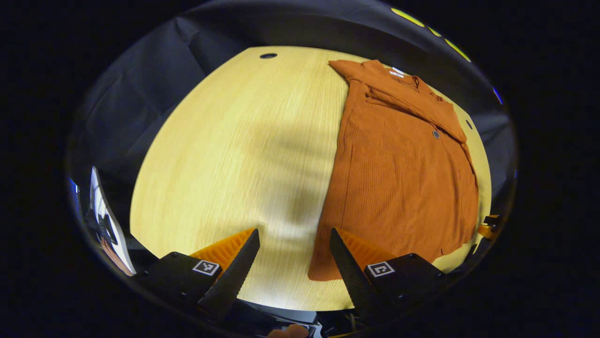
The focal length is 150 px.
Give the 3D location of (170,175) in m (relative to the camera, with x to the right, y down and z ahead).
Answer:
(-0.202, 0.005, 0.172)

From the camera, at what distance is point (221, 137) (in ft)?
0.63

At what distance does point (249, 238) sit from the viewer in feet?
0.37

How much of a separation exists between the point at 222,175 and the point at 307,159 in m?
0.11

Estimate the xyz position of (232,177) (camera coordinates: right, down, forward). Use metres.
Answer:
(-0.082, 0.007, 0.172)

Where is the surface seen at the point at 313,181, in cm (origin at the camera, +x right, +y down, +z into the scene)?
(1.7, 1.2, 17.2)

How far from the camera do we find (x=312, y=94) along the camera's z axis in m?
0.23

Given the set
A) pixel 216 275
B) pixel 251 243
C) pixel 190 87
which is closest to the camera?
pixel 216 275

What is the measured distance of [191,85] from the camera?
15.38 inches

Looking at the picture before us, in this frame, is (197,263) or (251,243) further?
(251,243)

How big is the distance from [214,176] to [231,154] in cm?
4.0

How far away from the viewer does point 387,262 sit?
0.202 ft

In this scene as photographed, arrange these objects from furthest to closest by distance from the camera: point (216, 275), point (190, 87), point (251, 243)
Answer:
1. point (190, 87)
2. point (251, 243)
3. point (216, 275)

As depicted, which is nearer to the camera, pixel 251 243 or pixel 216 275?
pixel 216 275

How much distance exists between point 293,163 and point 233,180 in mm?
78

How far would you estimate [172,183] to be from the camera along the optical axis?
16.7cm

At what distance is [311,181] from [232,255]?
0.12m

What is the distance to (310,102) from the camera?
216 millimetres

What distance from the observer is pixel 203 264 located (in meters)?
0.06

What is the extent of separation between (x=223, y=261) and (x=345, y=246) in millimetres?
89

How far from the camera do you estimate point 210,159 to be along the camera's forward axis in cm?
18.0

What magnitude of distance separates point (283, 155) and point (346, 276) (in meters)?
0.16
